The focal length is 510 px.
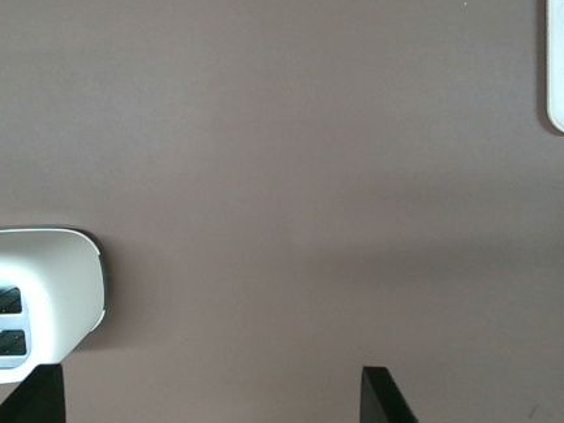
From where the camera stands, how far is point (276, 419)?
25.66 inches

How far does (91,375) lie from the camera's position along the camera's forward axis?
0.633 m

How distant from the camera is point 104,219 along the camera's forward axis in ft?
2.000

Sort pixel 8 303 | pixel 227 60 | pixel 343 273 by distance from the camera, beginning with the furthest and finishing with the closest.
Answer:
1. pixel 343 273
2. pixel 227 60
3. pixel 8 303

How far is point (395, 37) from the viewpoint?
1.976ft

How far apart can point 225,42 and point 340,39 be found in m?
0.135

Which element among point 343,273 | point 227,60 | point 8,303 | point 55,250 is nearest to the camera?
point 8,303

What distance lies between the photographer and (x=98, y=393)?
2.087 feet

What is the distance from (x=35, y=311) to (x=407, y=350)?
0.440 m

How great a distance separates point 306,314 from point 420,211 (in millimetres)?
188

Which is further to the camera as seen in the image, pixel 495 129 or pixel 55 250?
pixel 495 129

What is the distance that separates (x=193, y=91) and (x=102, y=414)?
1.408 feet

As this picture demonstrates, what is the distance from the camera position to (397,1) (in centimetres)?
59.8

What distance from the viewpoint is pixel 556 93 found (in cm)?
61.7

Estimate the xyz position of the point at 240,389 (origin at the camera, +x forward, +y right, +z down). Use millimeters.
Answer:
(645, -54, 228)

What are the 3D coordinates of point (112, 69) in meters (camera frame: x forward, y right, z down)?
(0.588, -0.203, -0.170)

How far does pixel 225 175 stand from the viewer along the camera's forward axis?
611 millimetres

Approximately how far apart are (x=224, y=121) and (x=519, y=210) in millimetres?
374

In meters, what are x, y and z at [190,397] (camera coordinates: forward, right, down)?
(0.643, -0.118, 0.239)

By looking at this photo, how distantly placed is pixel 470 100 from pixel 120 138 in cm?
42.3

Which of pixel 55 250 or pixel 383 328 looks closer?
pixel 55 250

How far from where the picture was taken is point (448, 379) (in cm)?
65.6
